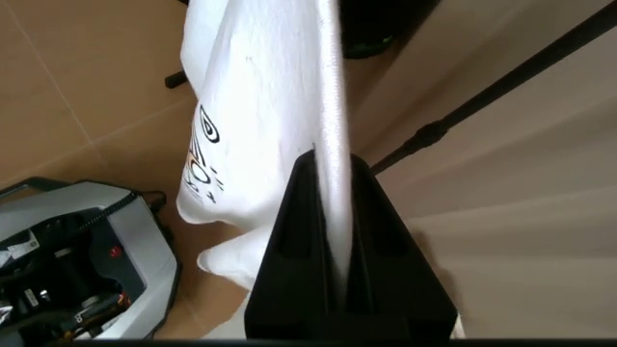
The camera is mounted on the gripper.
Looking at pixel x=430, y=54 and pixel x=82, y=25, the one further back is pixel x=82, y=25.
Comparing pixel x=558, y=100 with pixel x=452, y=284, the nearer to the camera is pixel x=558, y=100.
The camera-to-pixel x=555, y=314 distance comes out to 72.2 centimeters.
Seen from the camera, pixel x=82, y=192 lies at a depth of 87.9 centimeters.
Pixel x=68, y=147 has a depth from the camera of 104.7 centimeters.
